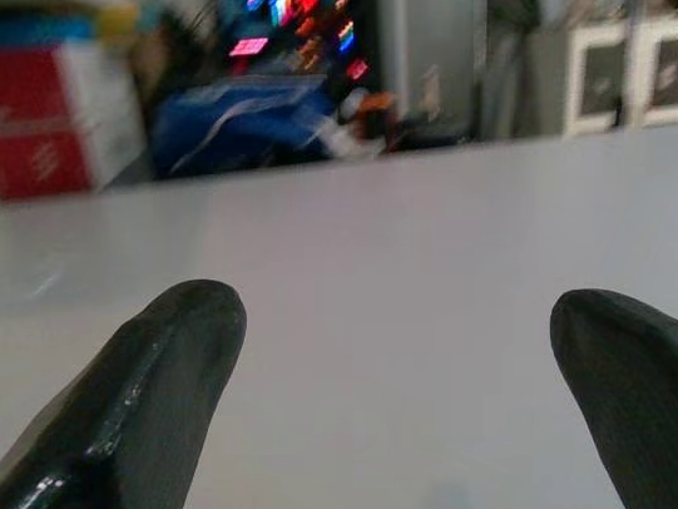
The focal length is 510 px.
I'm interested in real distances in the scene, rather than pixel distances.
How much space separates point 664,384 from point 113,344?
77 millimetres

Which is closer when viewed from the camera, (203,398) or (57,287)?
(203,398)

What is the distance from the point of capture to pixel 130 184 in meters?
0.828

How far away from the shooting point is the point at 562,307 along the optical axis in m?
0.101

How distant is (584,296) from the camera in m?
0.094

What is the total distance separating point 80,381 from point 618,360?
79mm

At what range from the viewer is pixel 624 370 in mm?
79

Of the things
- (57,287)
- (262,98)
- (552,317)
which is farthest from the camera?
(262,98)

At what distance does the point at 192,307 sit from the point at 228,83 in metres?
0.833

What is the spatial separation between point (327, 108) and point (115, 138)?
36.3 centimetres

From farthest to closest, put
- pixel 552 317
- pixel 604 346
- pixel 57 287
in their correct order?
pixel 57 287, pixel 552 317, pixel 604 346

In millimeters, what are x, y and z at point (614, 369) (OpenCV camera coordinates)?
(45, 19, 82)

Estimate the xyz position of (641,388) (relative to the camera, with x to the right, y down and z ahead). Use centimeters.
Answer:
(4.5, 2.0, 7.4)

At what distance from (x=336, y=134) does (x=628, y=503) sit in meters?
0.795

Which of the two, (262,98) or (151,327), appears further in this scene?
(262,98)

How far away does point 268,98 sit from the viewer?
0.801m

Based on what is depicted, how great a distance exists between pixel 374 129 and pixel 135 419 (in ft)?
2.698

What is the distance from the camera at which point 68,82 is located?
736 mm

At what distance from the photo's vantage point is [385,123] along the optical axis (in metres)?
0.846

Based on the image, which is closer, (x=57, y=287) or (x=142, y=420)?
(x=142, y=420)

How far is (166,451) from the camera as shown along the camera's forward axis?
7.1 cm

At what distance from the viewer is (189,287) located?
9.4 centimetres

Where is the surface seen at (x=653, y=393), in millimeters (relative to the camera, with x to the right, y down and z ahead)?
(45, 20, 71)
